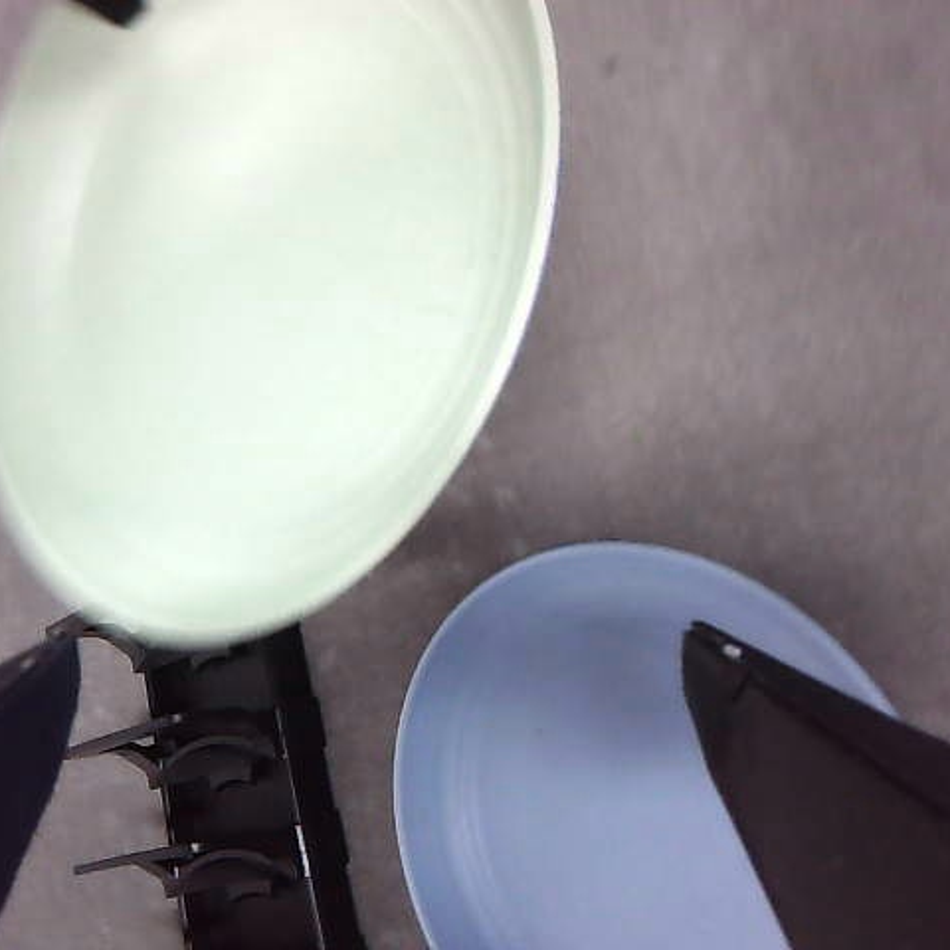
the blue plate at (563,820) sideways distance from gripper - right by 3 inches
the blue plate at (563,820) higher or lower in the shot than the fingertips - lower
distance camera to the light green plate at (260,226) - 10 inches
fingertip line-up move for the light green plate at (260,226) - left by 1 inch, then up by 2 inches
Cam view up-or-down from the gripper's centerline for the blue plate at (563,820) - down
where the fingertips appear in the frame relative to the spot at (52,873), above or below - above
